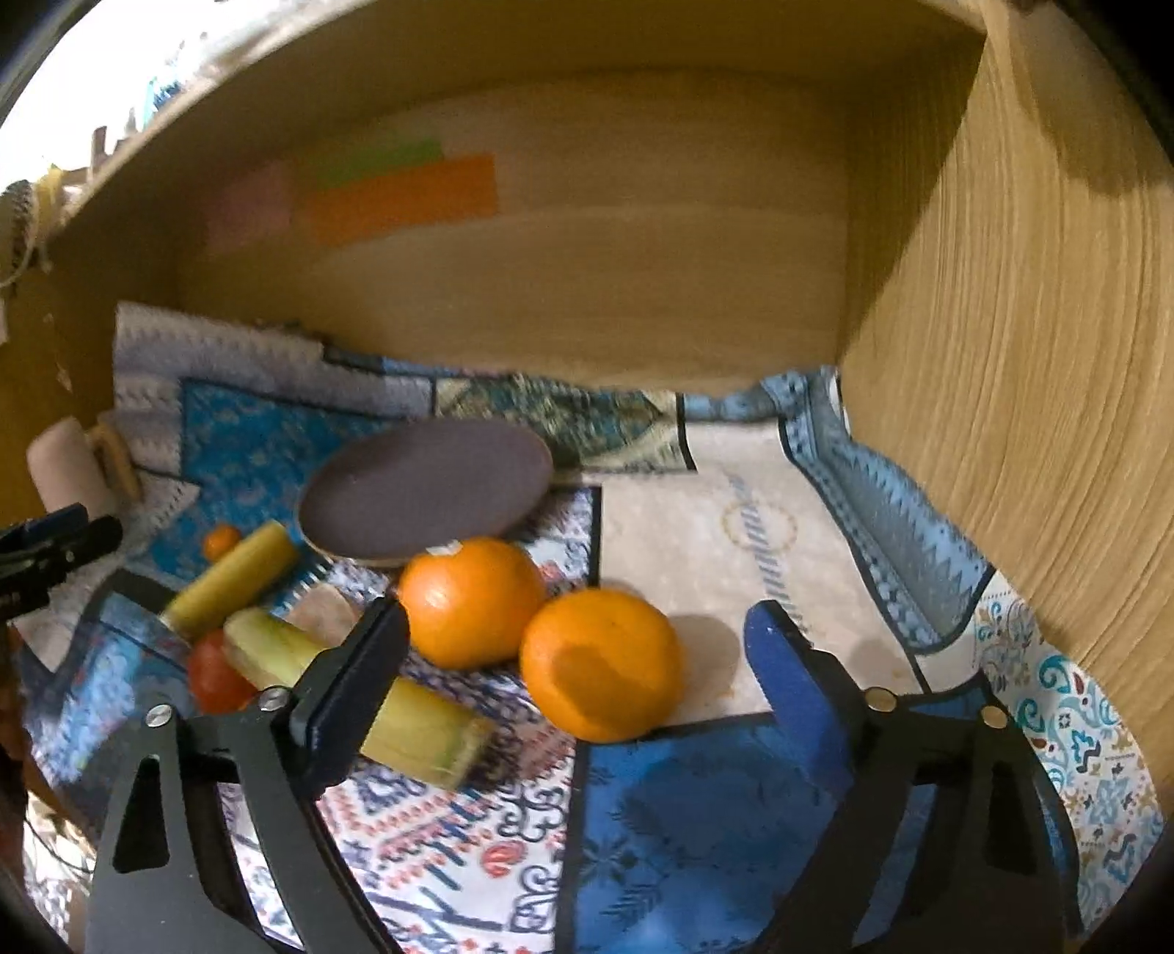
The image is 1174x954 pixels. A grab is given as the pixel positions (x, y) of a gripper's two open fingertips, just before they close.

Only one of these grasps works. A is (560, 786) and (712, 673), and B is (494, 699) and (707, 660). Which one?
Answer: B

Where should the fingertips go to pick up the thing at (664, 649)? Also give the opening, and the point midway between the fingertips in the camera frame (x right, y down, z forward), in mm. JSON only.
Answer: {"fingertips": [[500, 685], [706, 670]], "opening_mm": 83, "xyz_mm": [11, 77, 168]}

